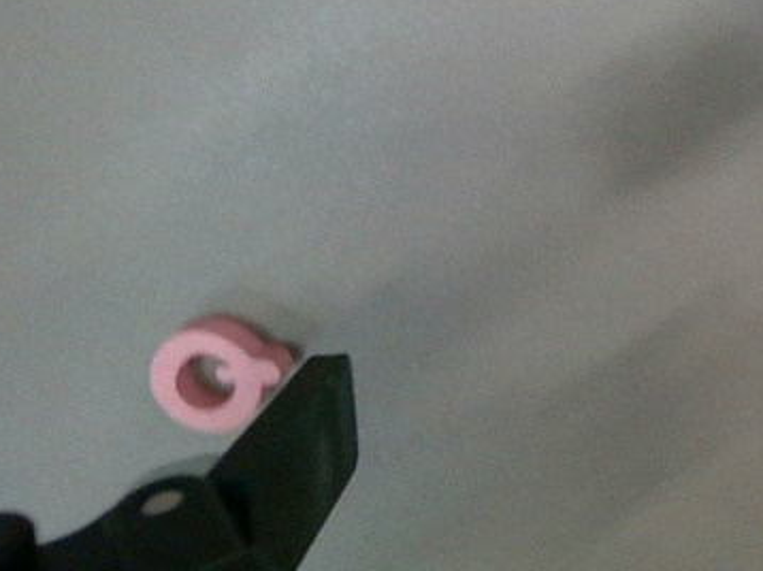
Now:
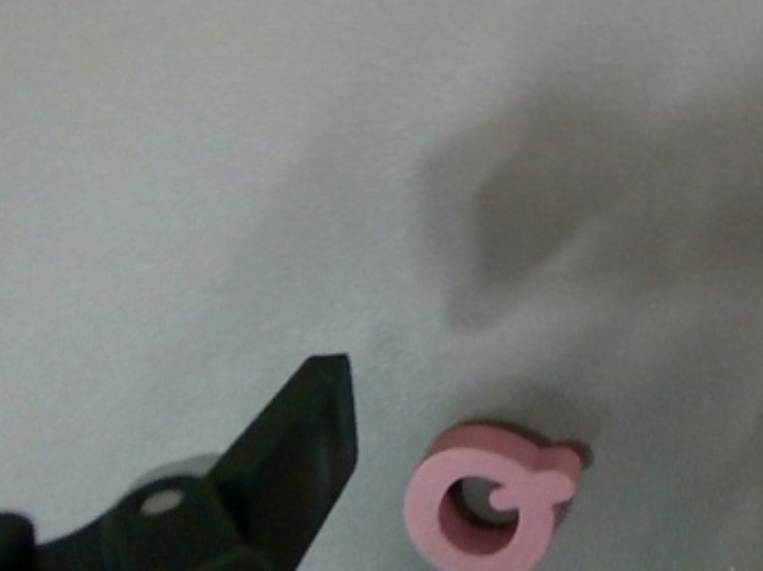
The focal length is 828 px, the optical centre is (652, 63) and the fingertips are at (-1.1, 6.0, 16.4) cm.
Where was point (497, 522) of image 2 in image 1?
[219, 390]
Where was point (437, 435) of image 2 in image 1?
[189, 319]
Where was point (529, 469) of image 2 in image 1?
[251, 357]
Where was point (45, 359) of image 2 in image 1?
out of view
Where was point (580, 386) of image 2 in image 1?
[305, 307]
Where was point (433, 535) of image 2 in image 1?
[170, 392]
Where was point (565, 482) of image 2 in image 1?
[275, 370]
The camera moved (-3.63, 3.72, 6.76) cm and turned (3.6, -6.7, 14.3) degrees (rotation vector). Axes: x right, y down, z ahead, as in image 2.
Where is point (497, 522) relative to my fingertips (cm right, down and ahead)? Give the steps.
In image 1: (219, 390)
Lens distortion: small
Without the rotation = (219, 390) rotated by (-3.6, 6.7, -14.3) degrees = (421, 519)
Parallax in x = 421 − 497 = -76 px
Pixels from centre = 421 − 652 = -231 px
Depth = (focal length × move right − pixels from centre × move ahead) / parallax = (828 × (-3.63) − (-231) × 6.76) / (-76) = (-3005.64 − (-1561.56)) / (-76) = -1444.08 / (-76) = 19.0 cm
Right of the camera = (x − centre x) × depth / focal length = (497 − 652) × 19.0 / 828 = -3.6 cm
Down from the camera = (y − centre y) × depth / focal length = (522 − 63) × 19.0 / 828 = 10.5 cm
Offset = (right, down, depth) − fingertips = (-3.6, 10.5, 19.0) − (-1.1, 6.0, 16.4) = (-2.5, 4.5, 2.6) cm
Between the fingers? no
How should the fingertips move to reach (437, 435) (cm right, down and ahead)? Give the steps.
In image 1: (189, 319)
Lens distortion: small
Without the rotation = (189, 319) rotated by (-3.6, 6.7, -14.3) degrees = (378, 455)
Parallax in x = 378 − 437 = -59 px
Pixels from centre = 378 − 652 = -274 px
Depth = (focal length × move right − pixels from centre × move ahead) / parallax = (828 × (-3.63) − (-274) × 6.76) / (-59) = (-3005.64 − (-1852.24)) / (-59) = -1153.4 / (-59) = 19.5 cm
Right of the camera ≈ -5.1 cm
Down from the camera ≈ 8.9 cm
Offset = (right, down, depth) − fingertips = (-5.1, 8.9, 19.5) − (-1.1, 6.0, 16.4) = (-4.0, 2.9, 3.1) cm
Between the fingers? no
